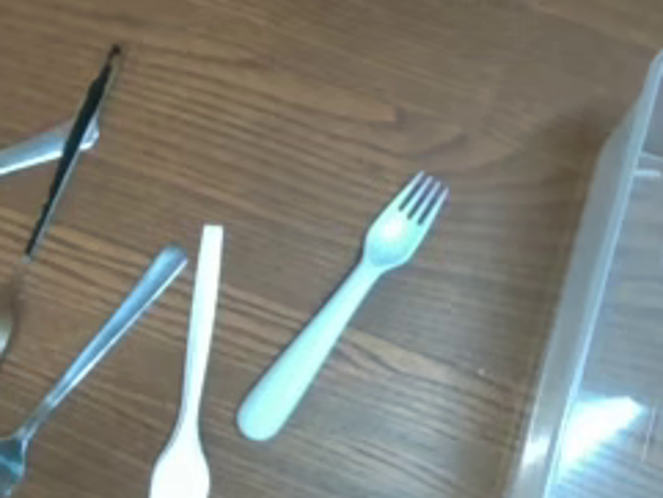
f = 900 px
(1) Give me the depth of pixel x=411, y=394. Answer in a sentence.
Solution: Pixel x=411, y=394 has a depth from the camera of 44.7 cm.
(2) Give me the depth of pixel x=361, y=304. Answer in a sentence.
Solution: Pixel x=361, y=304 has a depth from the camera of 45.7 cm.
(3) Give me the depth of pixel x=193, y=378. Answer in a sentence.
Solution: Pixel x=193, y=378 has a depth from the camera of 44.1 cm.
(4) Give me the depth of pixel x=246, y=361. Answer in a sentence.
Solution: Pixel x=246, y=361 has a depth from the camera of 44.7 cm.
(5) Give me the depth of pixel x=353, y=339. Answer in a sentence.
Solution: Pixel x=353, y=339 has a depth from the camera of 45.2 cm.
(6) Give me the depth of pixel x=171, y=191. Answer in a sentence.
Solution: Pixel x=171, y=191 has a depth from the camera of 46.6 cm.
